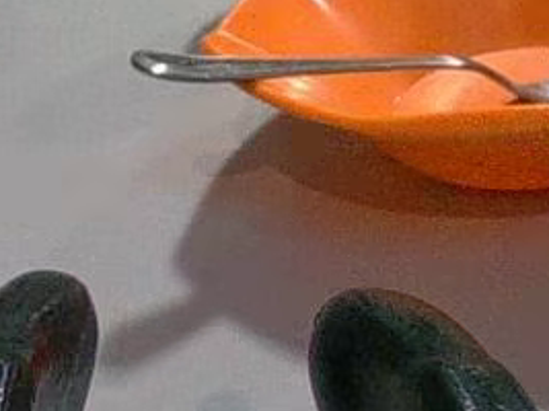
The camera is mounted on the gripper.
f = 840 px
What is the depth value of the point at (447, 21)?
About 0.354 m.
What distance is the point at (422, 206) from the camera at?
0.283 m or so.
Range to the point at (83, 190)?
That's 0.339 m.
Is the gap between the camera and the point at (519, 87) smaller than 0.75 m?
yes
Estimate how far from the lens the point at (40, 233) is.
Its depth is about 0.319 m.
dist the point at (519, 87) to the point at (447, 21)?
Roughly 0.052 m in a straight line.
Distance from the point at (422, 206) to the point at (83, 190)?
Best guess: 0.137 m.
